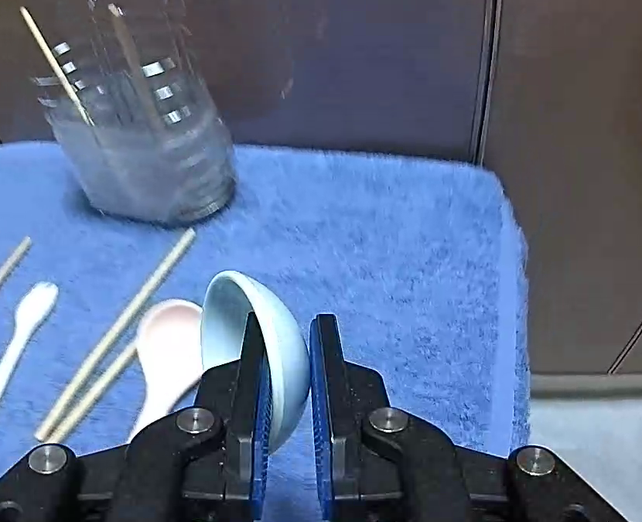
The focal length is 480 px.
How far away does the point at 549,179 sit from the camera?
0.41 metres

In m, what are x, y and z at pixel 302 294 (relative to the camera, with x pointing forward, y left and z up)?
(0.315, 0.012, -0.022)

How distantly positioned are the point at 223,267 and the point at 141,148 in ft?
0.34

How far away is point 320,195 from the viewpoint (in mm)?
381

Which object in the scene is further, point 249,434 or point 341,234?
point 341,234

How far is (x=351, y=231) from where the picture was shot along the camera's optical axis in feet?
1.15

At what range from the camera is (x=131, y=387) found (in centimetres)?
27.0

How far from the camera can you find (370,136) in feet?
1.36

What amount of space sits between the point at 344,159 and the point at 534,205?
0.20 m

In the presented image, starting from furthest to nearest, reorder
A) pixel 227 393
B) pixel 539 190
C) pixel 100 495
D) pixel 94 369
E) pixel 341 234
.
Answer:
pixel 539 190, pixel 341 234, pixel 94 369, pixel 227 393, pixel 100 495

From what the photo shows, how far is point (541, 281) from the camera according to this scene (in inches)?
20.27

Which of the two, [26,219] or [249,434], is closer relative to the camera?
[249,434]

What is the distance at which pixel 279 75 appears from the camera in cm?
38.3

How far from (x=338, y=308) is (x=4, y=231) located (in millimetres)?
318

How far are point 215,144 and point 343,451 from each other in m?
0.29

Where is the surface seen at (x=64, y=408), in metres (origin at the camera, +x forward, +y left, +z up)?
(0.256, 0.156, -0.096)

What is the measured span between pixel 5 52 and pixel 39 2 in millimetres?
90

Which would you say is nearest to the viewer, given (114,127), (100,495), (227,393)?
(100,495)

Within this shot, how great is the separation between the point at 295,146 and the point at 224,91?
0.08 m

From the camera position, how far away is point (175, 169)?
1.064 ft

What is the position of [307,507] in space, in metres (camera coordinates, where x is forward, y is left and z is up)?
(0.221, 0.005, -0.127)

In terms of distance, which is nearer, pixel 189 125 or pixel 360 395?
pixel 360 395

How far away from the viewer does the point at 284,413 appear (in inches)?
4.17
